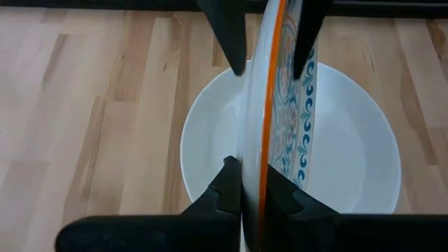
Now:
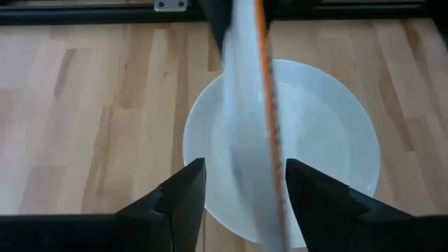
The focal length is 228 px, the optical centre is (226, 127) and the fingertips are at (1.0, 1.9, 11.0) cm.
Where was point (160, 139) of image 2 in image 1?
[156, 138]
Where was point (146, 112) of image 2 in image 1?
[142, 107]
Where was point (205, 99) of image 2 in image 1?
[208, 95]
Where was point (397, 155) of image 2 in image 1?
[418, 169]
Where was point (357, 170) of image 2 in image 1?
[374, 182]
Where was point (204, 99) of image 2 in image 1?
[206, 96]
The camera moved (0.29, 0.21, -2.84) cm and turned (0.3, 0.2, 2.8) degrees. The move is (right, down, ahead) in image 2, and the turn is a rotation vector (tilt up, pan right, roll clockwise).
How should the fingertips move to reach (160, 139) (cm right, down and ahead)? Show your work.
Same point in image 1: (156, 138)
Lens distortion: small
With the camera's turn undone = (156, 138) rotated by (-0.3, -0.2, -2.8) degrees = (156, 143)
Parallax in x = 156 - 160 = -4 px, too small to triangulate
Estimated depth: about 29.0 cm
Right of the camera = (x - centre x) * depth / focal length = (160 - 226) * 29.0 / 228 = -8.4 cm
Down from the camera = (y - centre y) * depth / focal length = (139 - 127) * 29.0 / 228 = 1.5 cm
From the fingertips = (right, down, depth) - fingertips = (-8.4, 1.5, 29.0) - (1.0, 1.9, 11.0) = (-9.4, -0.4, 18.0) cm
Is that point where the fingertips would close? no
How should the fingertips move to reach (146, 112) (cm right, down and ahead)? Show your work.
Same point in image 1: (142, 107)
Lens distortion: small
With the camera's turn undone = (142, 107) rotated by (-0.3, -0.2, -2.8) degrees = (140, 112)
Parallax in x = 140 - 146 = -6 px, too small to triangulate
Estimated depth: about 30.4 cm
Right of the camera = (x - centre x) * depth / focal length = (146 - 226) * 30.4 / 228 = -10.7 cm
Down from the camera = (y - centre y) * depth / focal length = (112 - 127) * 30.4 / 228 = -2.0 cm
From the fingertips = (right, down, depth) - fingertips = (-10.7, -2.0, 30.4) - (1.0, 1.9, 11.0) = (-11.7, -3.9, 19.4) cm
Is that point where the fingertips would close? no
